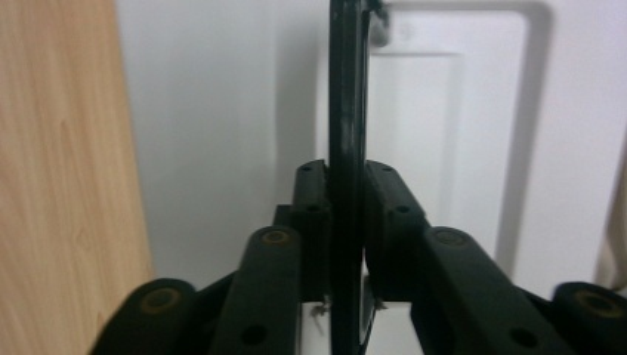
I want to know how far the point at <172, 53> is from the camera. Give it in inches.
9.5 in
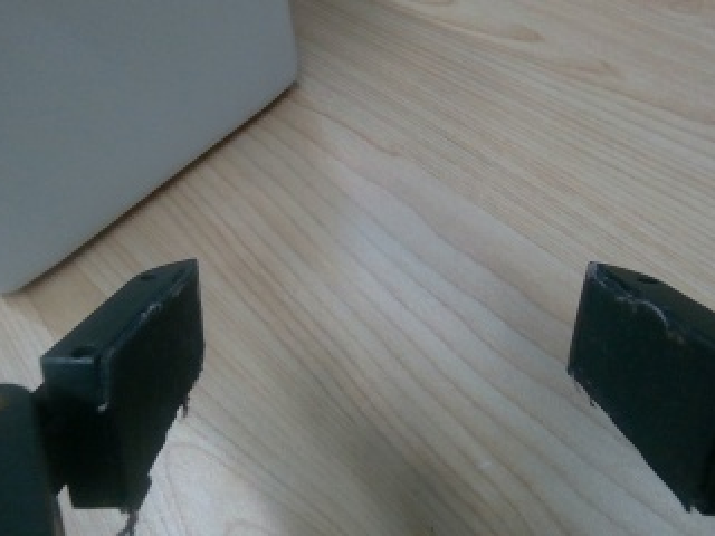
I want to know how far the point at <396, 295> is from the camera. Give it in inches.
6.4 in
